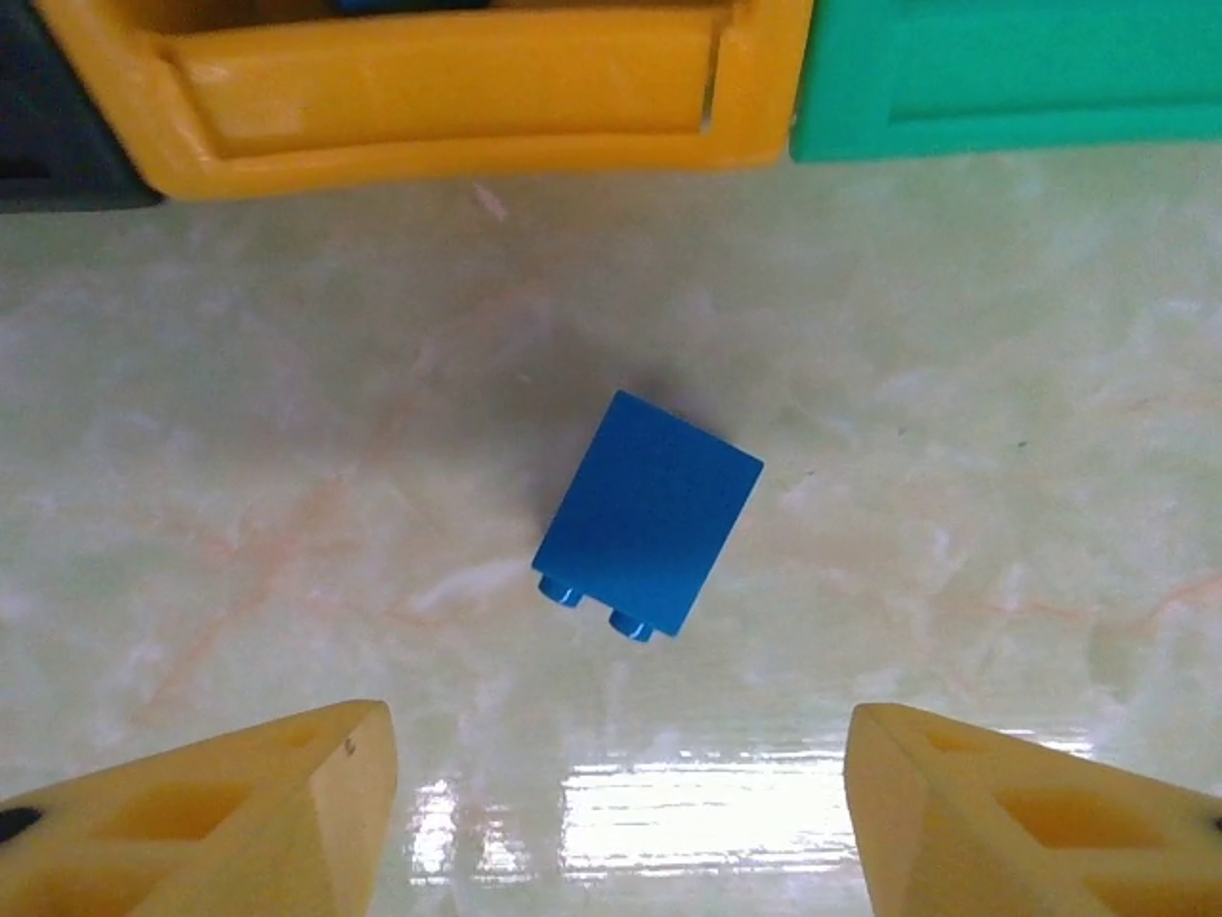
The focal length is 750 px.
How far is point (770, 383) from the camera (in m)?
0.175
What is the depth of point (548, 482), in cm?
17.5
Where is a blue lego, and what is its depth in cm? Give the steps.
Location: (659, 491)
Edges: (603, 601), (690, 427)
Size in the image = sqrt((690 - 603)^2 + (601 - 427)^2) = 195 px
True size ≈ 3.8 cm
Depth = focal length * true size / size in the image = 750 * 3.8 / 195 = 14.6 cm
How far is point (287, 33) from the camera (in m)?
0.124
